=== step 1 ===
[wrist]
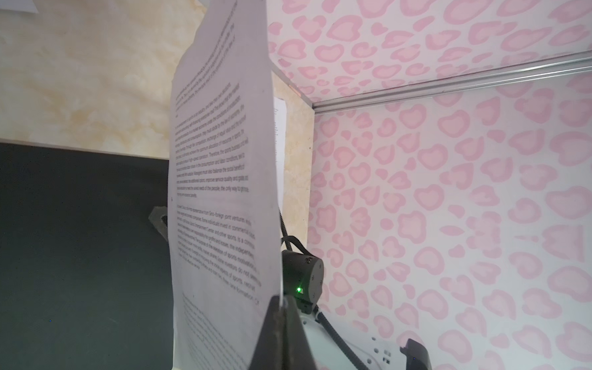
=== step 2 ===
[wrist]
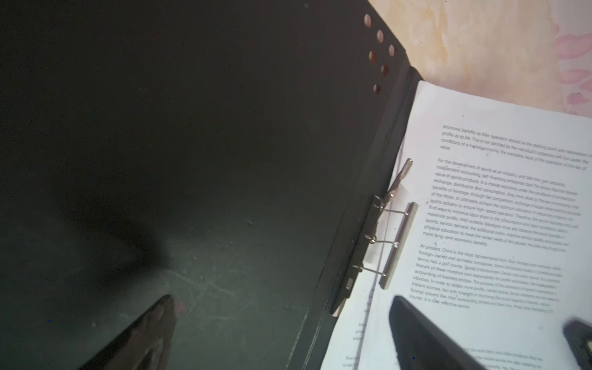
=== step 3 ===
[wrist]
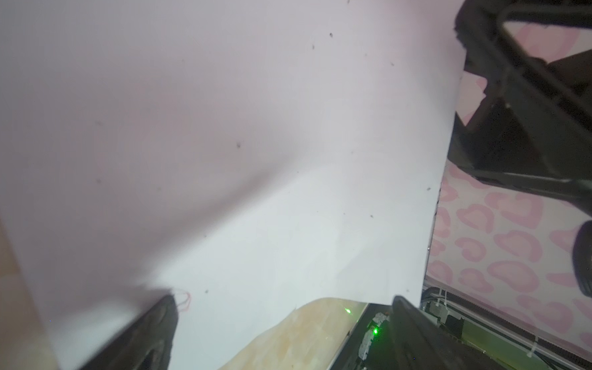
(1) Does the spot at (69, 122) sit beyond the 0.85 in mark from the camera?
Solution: Yes.
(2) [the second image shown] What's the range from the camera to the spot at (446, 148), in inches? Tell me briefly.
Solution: Maybe 8.9 in.
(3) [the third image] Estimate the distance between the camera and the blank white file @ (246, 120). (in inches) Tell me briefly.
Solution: The depth is 3.3 in.
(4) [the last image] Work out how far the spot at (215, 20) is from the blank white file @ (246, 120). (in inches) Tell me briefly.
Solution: Roughly 1.2 in in a straight line.
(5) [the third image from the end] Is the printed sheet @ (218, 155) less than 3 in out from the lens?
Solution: No.
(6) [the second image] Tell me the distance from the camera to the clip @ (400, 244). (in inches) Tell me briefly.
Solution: It's roughly 8.0 in from the lens.
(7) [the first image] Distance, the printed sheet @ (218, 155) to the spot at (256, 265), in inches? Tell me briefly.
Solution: 2.2 in
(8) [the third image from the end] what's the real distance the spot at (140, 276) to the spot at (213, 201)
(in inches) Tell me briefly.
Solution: Somewhere around 10.4 in.
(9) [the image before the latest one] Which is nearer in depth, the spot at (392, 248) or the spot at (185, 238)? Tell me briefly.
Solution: The spot at (185, 238) is closest.
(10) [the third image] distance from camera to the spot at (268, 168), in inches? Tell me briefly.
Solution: Estimated at 3.9 in.
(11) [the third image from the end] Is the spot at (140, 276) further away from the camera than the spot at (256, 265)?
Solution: Yes.
